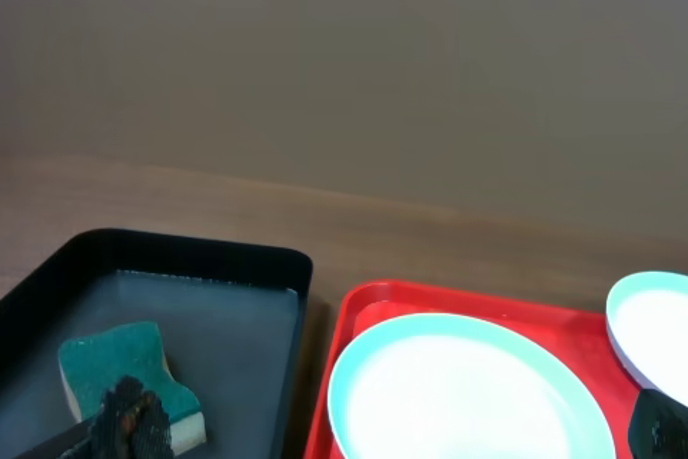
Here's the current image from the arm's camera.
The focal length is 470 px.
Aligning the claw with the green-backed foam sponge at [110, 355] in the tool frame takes 17 cm left and 10 cm down.
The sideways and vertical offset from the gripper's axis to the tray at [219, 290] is 15 cm left and 13 cm down.
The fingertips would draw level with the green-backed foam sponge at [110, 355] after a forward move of 15 cm.
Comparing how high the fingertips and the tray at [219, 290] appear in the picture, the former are lower.
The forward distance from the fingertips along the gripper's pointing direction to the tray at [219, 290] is 26 cm.
